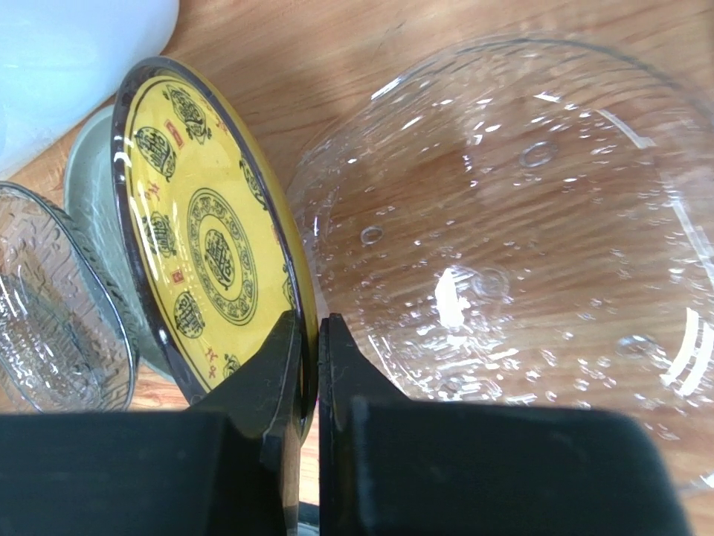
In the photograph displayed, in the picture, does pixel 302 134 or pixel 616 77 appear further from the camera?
pixel 302 134

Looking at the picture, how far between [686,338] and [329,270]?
0.121m

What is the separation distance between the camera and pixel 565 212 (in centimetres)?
15.3

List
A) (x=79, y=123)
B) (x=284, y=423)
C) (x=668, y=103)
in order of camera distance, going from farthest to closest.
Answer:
(x=79, y=123)
(x=668, y=103)
(x=284, y=423)

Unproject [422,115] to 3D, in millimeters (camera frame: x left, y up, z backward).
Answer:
(-21, 51, -161)

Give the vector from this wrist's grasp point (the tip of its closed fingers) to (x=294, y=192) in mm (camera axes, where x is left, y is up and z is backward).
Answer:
(10, 47, -46)

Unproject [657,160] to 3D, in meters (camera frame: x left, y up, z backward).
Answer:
(-0.081, 0.029, -0.138)

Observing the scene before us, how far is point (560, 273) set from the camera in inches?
6.31

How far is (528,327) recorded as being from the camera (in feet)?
0.561

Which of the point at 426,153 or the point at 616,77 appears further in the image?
the point at 426,153

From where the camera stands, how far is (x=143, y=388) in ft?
0.976

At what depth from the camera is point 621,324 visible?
157mm

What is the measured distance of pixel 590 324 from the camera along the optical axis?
0.530ft

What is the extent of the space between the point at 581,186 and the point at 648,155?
0.018 m

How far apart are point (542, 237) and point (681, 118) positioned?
47 millimetres

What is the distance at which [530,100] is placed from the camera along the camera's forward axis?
0.480 feet

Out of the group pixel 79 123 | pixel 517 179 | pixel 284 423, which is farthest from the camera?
pixel 79 123

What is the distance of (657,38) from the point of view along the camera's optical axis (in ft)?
0.424

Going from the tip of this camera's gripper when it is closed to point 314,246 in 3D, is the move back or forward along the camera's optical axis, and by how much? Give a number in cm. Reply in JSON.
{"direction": "forward", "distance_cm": 5.1}

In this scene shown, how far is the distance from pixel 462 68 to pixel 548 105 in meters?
0.028

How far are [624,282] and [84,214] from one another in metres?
0.246

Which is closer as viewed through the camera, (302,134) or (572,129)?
(572,129)

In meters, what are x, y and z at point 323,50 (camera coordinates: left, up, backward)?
(0.012, 0.077, -0.169)

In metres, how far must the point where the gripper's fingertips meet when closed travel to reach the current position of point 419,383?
0.072

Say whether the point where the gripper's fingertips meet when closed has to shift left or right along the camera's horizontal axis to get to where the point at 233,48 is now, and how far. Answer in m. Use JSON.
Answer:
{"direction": "left", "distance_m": 0.033}

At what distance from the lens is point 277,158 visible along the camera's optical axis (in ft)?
0.633
